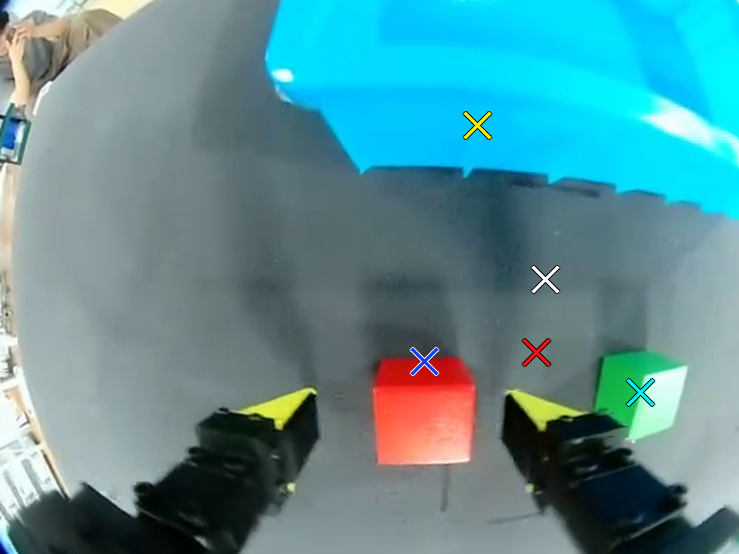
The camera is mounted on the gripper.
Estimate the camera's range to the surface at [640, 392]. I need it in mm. ~73 millimetres.
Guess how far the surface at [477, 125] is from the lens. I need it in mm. ~61 millimetres.
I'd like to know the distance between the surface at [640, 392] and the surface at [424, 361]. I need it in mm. ~84 millimetres.
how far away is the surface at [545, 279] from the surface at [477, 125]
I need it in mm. ~68 millimetres.
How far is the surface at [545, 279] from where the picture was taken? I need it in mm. ~102 millimetres.
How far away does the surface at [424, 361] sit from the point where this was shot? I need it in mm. ~106 millimetres.
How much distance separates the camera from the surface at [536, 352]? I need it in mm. ~104 millimetres.
